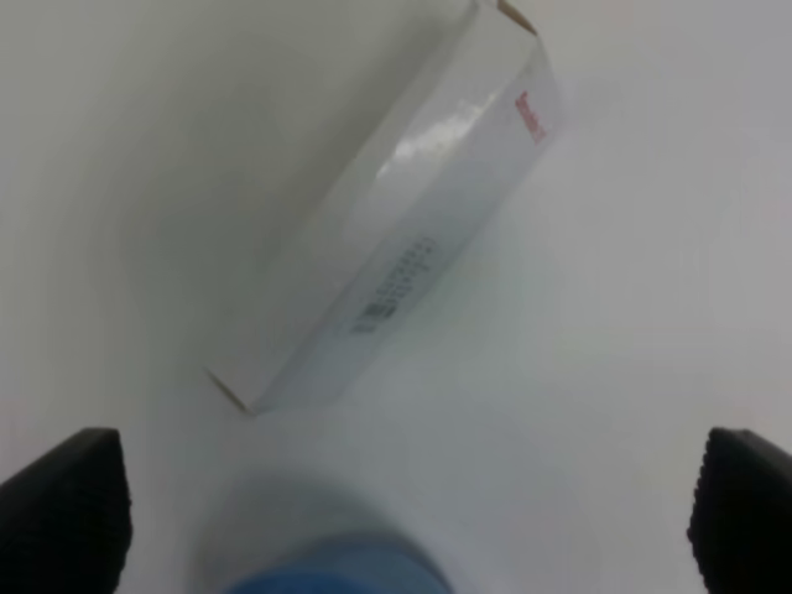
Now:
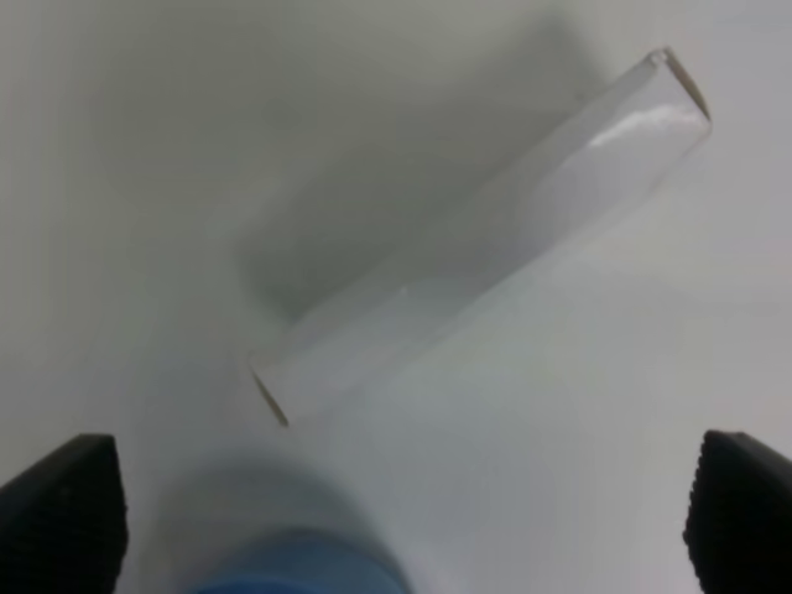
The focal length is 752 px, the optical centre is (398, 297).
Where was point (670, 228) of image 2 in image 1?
[586, 164]
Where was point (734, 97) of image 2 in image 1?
[608, 30]
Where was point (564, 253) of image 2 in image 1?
[498, 215]
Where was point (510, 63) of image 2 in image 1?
[403, 65]
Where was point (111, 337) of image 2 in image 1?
[126, 409]
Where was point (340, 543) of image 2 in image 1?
[368, 546]
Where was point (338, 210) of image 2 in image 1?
[290, 238]
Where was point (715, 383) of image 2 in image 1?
[675, 294]
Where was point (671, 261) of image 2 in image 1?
[597, 194]
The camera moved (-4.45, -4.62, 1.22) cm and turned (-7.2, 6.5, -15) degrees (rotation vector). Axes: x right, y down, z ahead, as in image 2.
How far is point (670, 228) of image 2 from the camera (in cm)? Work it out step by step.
In image 1: (586, 164)
Lens distortion: small
Corrected for the turn = (586, 164) rotated by (7.2, -6.5, 15) degrees = (542, 112)
Disparity in x = 542 − 670 = -128 px
Pixels from centre = 542 − 398 = 144 px
Depth = (focal length × move right − pixels from centre × move ahead) ÷ disparity = (752 × (-4.45) − 144 × 1.22) ÷ (-128) = (-3346.4 − 175.68) ÷ (-128) = -3522.08 ÷ (-128) = 27.5 cm
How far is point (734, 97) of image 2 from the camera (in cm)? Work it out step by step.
In image 1: (608, 30)
Lens distortion: small
Corrected for the turn = (608, 30) rotated by (7.2, -6.5, 15) degrees = (602, -16)
Disparity in x = 602 − 734 = -132 px
Pixels from centre = 602 − 398 = 204 px
Depth = (focal length × move right − pixels from centre × move ahead) ÷ disparity = (752 × (-4.45) − 204 × 1.22) ÷ (-132) = (-3346.4 − 248.88) ÷ (-132) = -3595.28 ÷ (-132) = 27.2 cm
